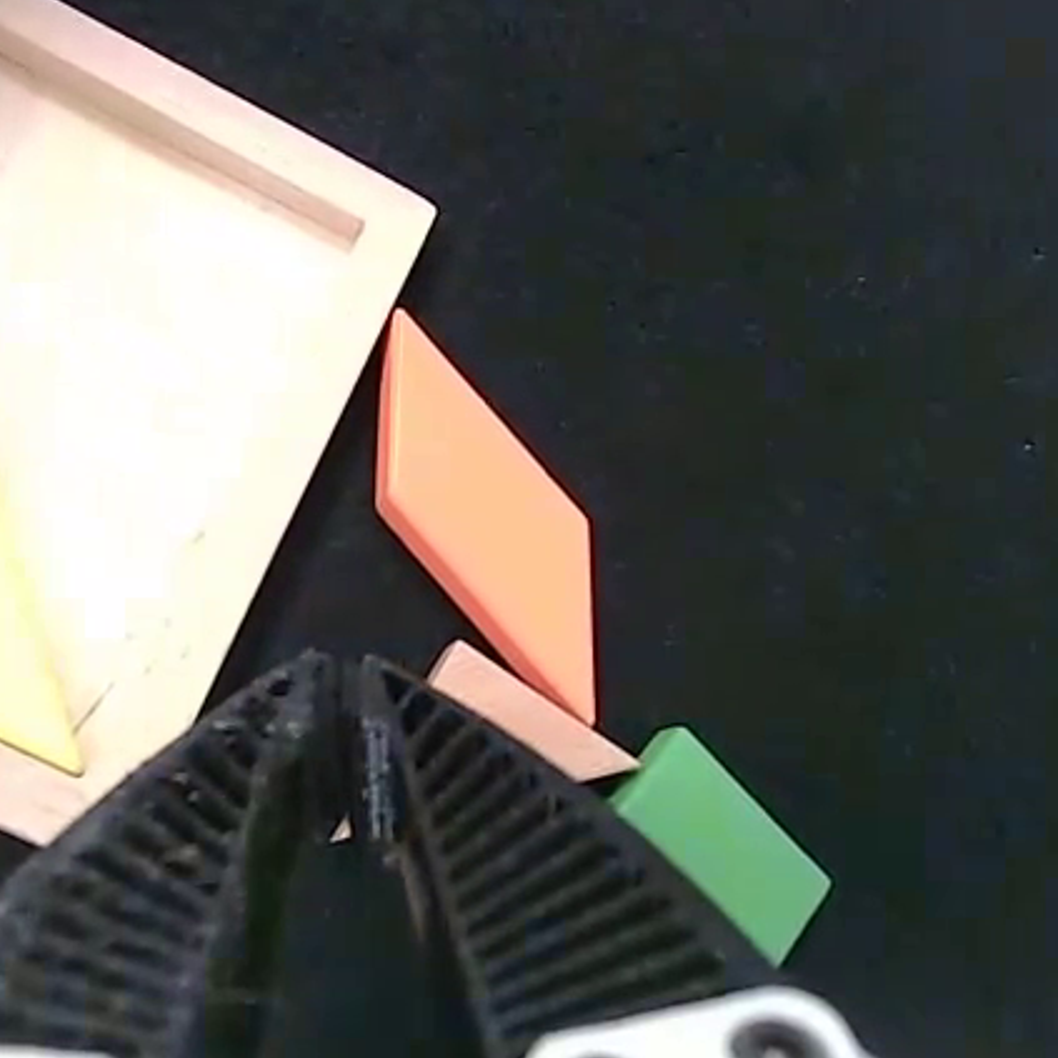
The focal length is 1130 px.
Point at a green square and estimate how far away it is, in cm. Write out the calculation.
Location: (681, 801)
Opposite edges: (641, 758), (807, 925)
Size in the image = sqrt((807 - 641)**2 + (925 - 758)**2) = 235 px
Real size ~ 3.5 cm
Distance from the camera = focal length * real size / size in the image = 1130 * 3.5 / 235 = 16.8 cm
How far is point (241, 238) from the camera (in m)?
0.192
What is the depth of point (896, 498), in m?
0.218
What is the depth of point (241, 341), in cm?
18.7
